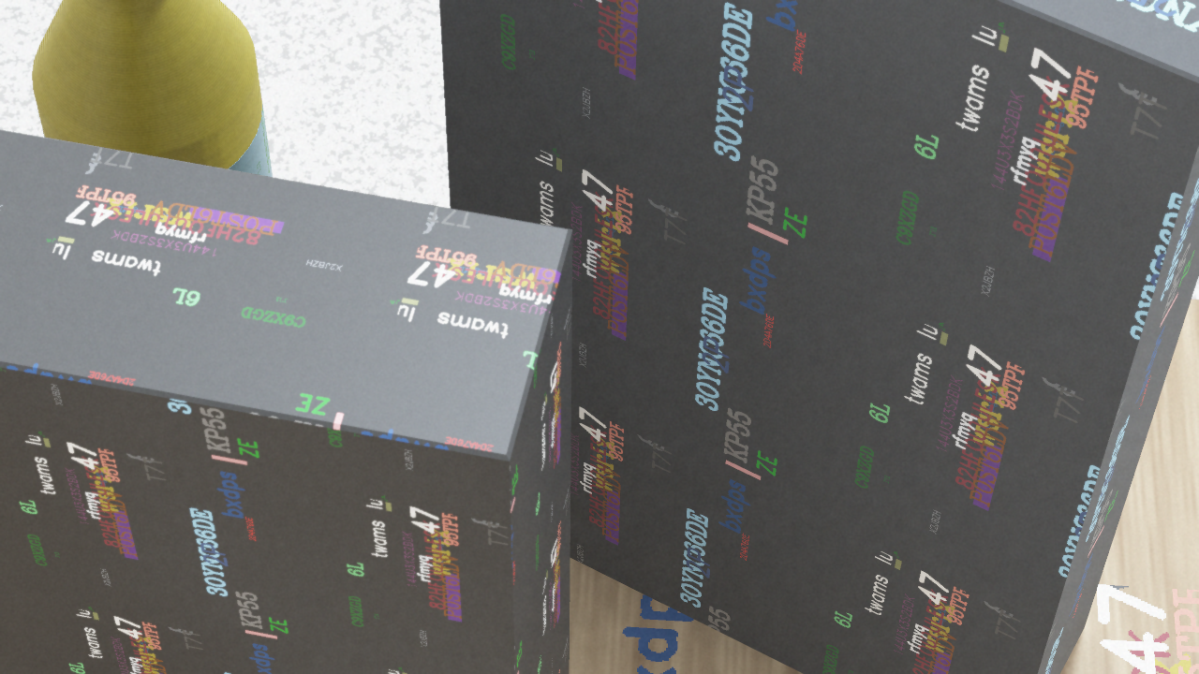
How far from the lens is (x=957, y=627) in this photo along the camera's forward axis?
731mm

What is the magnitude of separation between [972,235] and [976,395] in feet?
0.190

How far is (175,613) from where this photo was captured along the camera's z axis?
0.566m

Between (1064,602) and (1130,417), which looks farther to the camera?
(1064,602)

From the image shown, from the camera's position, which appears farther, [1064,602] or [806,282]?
[1064,602]

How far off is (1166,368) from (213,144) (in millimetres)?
263

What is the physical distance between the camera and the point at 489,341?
505 mm

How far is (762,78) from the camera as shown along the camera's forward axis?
1.972ft

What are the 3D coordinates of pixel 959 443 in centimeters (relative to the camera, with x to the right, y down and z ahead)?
(8.8, 2.6, 66.6)

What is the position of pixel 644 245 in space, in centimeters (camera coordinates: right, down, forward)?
(1.1, -2.3, 67.3)

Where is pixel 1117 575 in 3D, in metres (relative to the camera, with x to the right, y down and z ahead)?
(0.156, 0.072, 0.817)

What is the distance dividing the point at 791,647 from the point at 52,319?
336 millimetres

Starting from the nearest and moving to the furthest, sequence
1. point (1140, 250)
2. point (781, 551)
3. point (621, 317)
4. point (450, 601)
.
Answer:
1. point (450, 601)
2. point (1140, 250)
3. point (621, 317)
4. point (781, 551)

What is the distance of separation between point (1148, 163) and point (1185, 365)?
317 millimetres

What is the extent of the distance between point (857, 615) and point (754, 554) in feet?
0.109

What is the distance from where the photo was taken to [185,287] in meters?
0.511

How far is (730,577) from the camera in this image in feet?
2.544

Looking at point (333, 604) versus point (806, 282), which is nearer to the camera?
point (333, 604)

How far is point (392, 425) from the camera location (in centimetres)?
49.4

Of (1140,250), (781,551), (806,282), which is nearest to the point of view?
(1140,250)

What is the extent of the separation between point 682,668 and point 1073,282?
0.791 feet

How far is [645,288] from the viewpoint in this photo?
0.688m

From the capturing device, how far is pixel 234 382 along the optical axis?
1.636 ft
